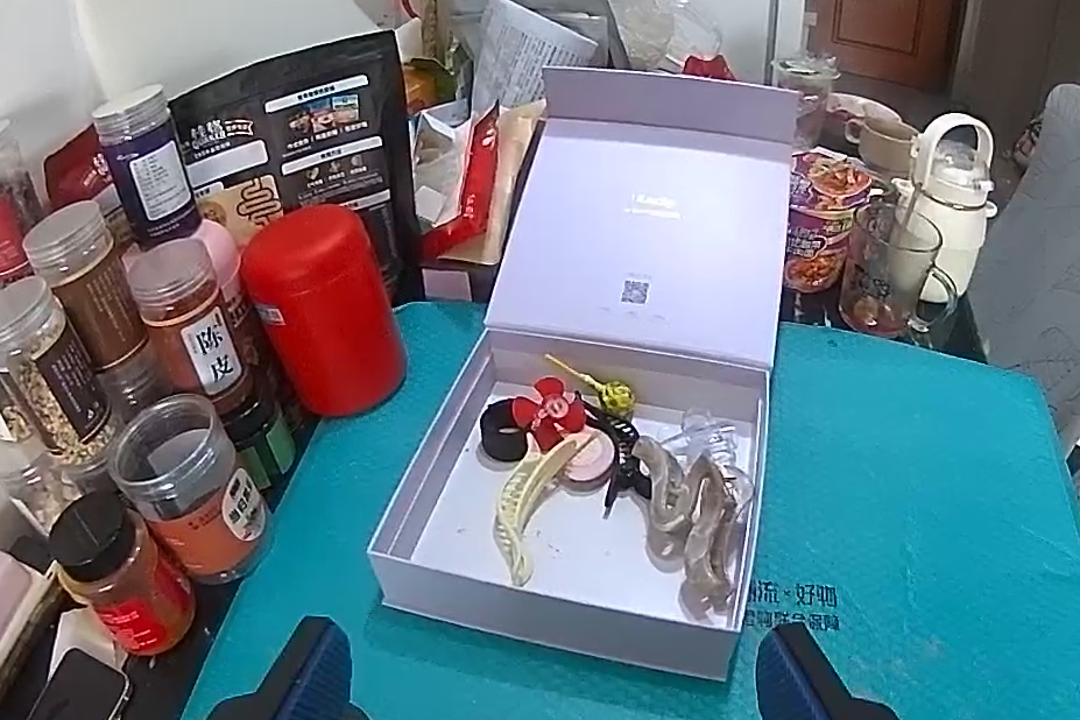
The red canister at (306, 269) and the cream kettle at (947, 190) are 22.4 inches apart.
A gripper closing on the red canister at (306, 269) needs an opening of about 3.8 inches.
Of the cream kettle at (947, 190) and the red canister at (306, 269), the more remote from the camera is the cream kettle.
